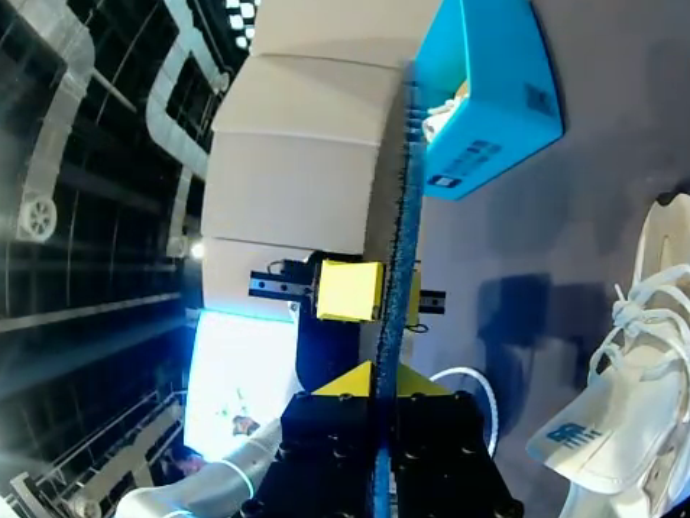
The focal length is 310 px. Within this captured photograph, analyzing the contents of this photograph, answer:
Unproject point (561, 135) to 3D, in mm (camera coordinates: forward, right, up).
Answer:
(289, 269, 158)

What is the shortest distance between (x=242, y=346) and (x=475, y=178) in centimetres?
167.1

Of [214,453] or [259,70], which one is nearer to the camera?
[214,453]

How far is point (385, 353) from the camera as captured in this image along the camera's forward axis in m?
0.09

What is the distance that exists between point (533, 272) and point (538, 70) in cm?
28.3

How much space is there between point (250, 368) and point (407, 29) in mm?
2459

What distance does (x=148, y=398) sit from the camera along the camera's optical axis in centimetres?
503.5

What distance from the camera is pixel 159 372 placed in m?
5.47

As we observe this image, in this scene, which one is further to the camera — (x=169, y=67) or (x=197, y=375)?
(x=169, y=67)

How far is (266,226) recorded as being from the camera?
6.030ft

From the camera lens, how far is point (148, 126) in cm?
424.3

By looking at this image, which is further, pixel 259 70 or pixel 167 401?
pixel 167 401

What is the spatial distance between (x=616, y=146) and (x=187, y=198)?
680.1 centimetres

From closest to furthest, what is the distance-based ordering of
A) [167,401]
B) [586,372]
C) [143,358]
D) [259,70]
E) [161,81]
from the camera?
[586,372] → [259,70] → [161,81] → [143,358] → [167,401]

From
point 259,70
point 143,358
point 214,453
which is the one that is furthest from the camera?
point 143,358

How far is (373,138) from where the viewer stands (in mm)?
1711

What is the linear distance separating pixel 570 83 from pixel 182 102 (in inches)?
255.72

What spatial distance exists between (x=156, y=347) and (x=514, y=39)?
7005mm

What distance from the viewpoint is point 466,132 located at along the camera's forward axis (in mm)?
347

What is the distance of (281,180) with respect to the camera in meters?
1.78

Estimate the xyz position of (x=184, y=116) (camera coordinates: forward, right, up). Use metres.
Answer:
(5.069, -3.340, 2.804)

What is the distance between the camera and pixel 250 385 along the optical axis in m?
1.65

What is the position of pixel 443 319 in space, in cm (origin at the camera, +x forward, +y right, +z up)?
(64.9, 21.8, -13.6)
